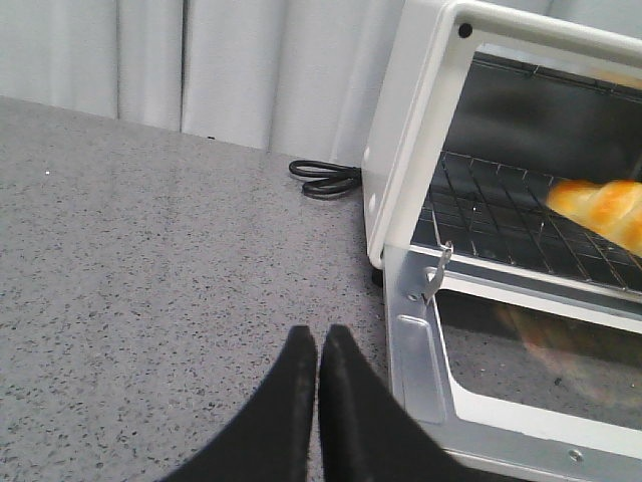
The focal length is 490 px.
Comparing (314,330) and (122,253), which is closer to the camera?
(314,330)

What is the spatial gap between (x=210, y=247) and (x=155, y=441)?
174 mm

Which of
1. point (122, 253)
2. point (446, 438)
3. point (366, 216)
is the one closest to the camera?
point (446, 438)

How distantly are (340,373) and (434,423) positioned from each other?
15.5 centimetres

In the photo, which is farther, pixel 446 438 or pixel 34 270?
pixel 34 270

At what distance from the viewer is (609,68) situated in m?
0.287

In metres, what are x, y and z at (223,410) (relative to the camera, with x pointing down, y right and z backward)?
(0.096, -0.049, -0.248)

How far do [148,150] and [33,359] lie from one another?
314 mm

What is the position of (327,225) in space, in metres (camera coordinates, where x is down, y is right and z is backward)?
(0.006, 0.005, -0.454)

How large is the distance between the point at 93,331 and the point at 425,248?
8.71 inches

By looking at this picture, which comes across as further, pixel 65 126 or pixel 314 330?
pixel 65 126

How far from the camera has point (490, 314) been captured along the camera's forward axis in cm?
36.9

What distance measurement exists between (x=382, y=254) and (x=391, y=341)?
0.092m

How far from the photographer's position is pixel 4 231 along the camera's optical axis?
349 millimetres

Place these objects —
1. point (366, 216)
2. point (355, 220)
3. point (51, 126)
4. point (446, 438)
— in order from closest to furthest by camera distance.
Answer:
point (446, 438), point (366, 216), point (355, 220), point (51, 126)

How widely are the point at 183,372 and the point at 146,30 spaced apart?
420 mm

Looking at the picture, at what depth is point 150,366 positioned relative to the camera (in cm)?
26.4

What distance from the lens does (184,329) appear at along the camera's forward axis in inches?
11.55

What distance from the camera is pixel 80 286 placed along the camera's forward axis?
311mm

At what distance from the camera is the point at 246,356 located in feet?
0.931

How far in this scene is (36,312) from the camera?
0.931 feet

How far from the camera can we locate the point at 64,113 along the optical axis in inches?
22.59

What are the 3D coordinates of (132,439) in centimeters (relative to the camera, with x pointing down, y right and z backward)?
(10.0, -8.6, -22.5)
